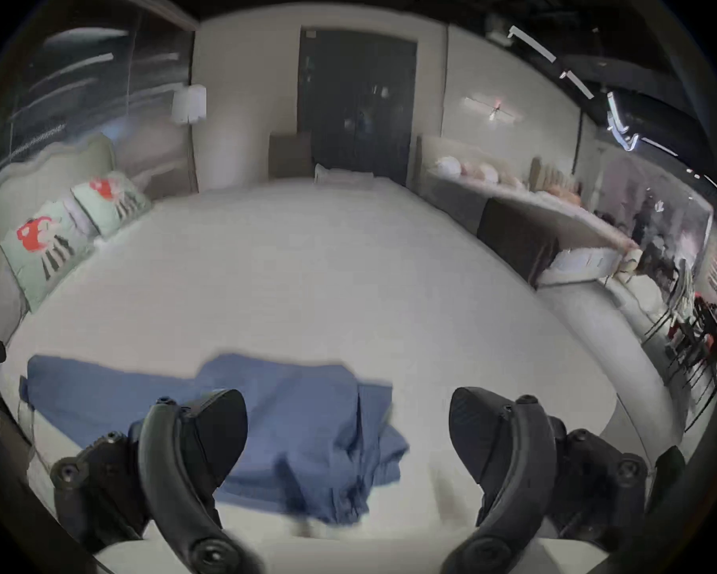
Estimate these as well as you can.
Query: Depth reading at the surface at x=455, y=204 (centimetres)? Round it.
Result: 199
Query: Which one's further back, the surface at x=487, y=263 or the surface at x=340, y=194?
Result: surface at x=340, y=194
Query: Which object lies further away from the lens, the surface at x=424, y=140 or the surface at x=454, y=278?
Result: surface at x=424, y=140
